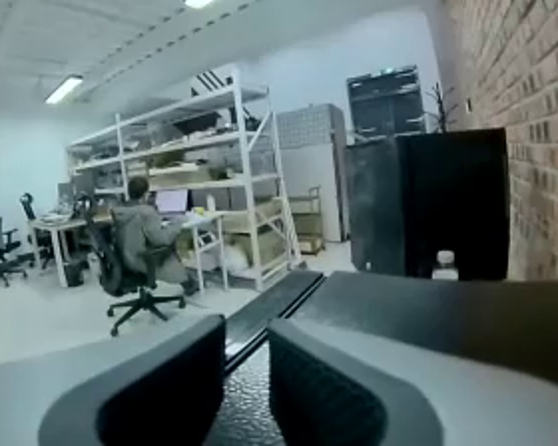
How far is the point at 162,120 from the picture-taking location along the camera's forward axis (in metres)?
3.29

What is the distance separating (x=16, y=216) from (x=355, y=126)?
198.92 inches

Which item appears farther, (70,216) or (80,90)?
(80,90)

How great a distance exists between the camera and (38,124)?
3.60 metres

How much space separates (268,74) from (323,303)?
172.34 inches

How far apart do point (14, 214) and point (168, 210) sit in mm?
2845

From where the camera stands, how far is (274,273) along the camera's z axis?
298.4 cm

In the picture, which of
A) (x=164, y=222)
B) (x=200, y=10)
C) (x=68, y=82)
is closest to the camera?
(x=164, y=222)

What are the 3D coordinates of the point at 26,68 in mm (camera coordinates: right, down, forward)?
(-3415, -1999, 2867)

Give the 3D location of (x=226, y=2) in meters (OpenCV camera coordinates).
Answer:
(-0.503, -2.277, 2.563)

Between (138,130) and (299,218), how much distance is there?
7.630 ft

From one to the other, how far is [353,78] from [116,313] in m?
3.79

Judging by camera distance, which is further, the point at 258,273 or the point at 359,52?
the point at 359,52

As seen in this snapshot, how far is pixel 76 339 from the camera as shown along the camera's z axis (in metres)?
1.98

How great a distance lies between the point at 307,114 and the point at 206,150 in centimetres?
144.3

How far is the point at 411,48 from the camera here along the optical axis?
10.482 ft

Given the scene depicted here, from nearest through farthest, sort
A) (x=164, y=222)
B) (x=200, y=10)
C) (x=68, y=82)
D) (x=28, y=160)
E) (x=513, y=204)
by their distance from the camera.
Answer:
(x=513, y=204) < (x=164, y=222) < (x=200, y=10) < (x=68, y=82) < (x=28, y=160)

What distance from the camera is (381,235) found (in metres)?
0.91

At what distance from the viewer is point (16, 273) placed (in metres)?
3.29

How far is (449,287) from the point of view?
250mm

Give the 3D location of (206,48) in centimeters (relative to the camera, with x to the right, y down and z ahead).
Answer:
(-85.7, -211.3, 317.6)

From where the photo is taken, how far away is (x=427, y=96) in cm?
333.3
